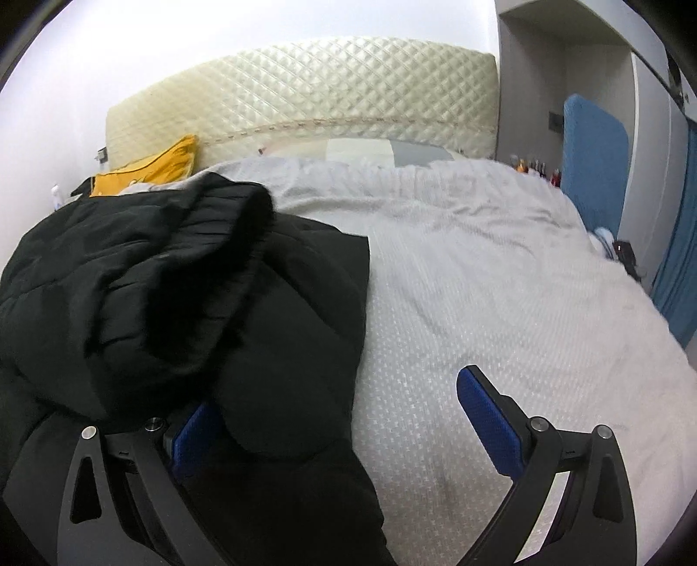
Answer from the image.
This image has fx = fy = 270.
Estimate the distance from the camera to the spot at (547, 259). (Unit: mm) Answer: 313 mm
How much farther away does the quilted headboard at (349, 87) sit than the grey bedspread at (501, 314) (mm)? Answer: 509 mm
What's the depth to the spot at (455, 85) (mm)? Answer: 705 mm
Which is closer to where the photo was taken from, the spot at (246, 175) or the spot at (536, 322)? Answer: The spot at (536, 322)
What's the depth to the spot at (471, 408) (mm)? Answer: 94 mm
